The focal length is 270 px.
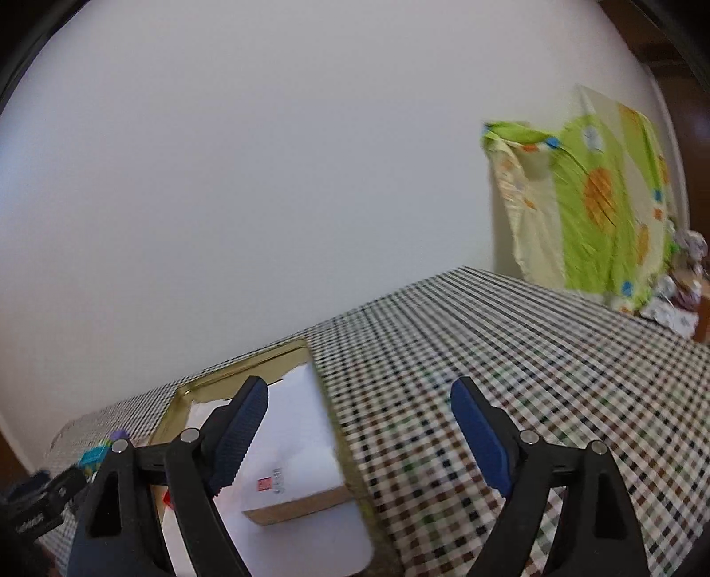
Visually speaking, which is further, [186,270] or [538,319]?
[186,270]

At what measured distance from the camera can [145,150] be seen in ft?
1.019

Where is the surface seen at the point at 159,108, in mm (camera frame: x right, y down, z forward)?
(-333, -328, 290)

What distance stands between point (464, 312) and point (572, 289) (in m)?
0.328

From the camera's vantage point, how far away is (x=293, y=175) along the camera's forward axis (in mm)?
396

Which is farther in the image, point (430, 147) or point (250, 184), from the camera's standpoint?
point (430, 147)

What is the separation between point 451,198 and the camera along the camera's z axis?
1.541ft

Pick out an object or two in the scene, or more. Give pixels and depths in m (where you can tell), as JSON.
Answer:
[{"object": "tablecloth", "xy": [555, 355], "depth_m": 0.217}, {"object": "white box", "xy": [293, 484]}]

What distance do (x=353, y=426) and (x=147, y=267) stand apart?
16.55 inches

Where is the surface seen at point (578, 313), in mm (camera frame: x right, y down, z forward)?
(269, 13, 253)

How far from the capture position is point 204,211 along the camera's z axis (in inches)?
14.87

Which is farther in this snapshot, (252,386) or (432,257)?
(432,257)

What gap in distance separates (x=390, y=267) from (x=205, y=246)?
32.0cm

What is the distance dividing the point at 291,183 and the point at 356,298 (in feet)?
0.736

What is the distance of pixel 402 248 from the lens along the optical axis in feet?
1.567

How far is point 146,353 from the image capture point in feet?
1.362

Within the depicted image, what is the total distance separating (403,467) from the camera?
0.177 metres

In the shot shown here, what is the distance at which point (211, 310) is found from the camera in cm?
42.8
